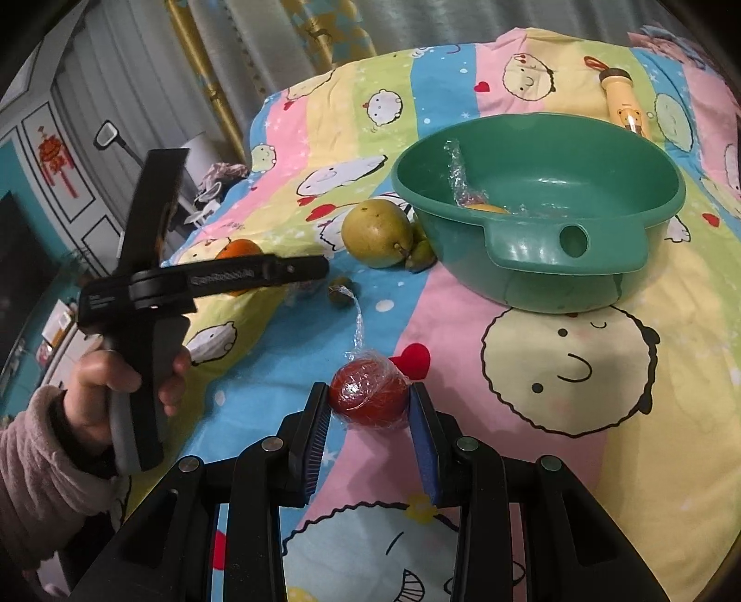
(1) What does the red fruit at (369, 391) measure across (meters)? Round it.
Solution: 0.03
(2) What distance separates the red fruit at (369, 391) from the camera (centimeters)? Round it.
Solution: 11
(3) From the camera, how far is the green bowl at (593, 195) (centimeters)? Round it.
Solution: 18
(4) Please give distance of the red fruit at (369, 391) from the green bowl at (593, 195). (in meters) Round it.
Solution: 0.25
